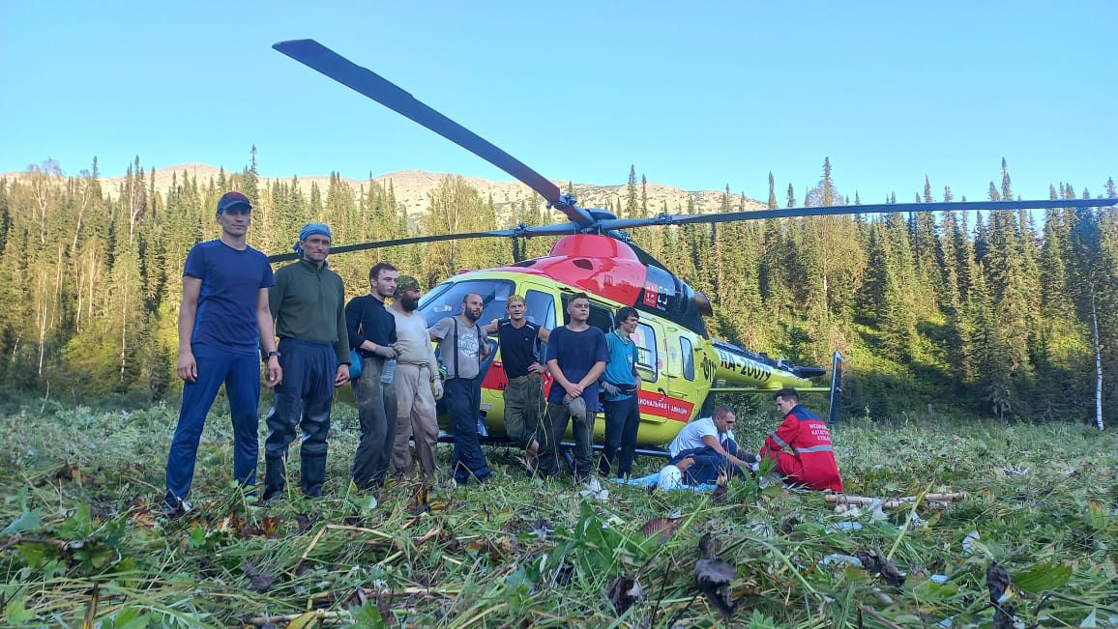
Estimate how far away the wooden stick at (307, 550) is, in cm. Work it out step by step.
Opposite edges: (326, 525), (291, 575)
True size ≈ 20.6 cm
Size in the image = sqrt((326 - 291)^2 + (575 - 525)^2) = 61 px
Focal length ≈ 700 px
Depth = focal length * true size / size in the image = 700 * 20.6 / 61 = 236.4 cm
